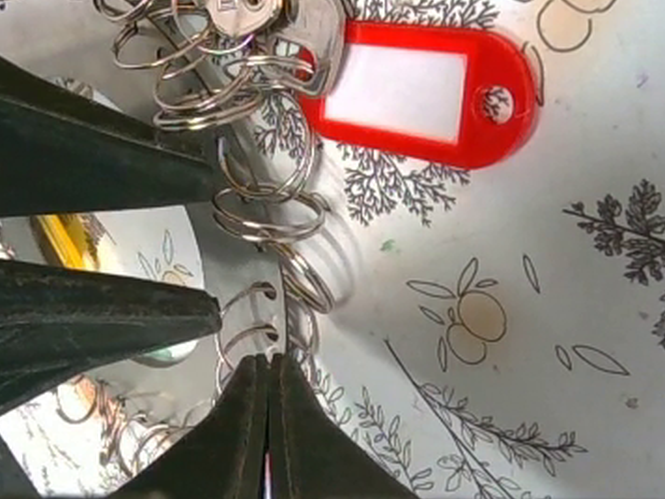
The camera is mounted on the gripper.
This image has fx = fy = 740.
Sliding the red tag at (x=415, y=90) away from the silver key at (x=241, y=14)? Push it right or left, as the camera sees it?
Answer:
right
A crop window is centered on the red tag at (x=415, y=90). To re-center it on the silver key at (x=241, y=14), which way should it slide, left or right?
Answer:
left
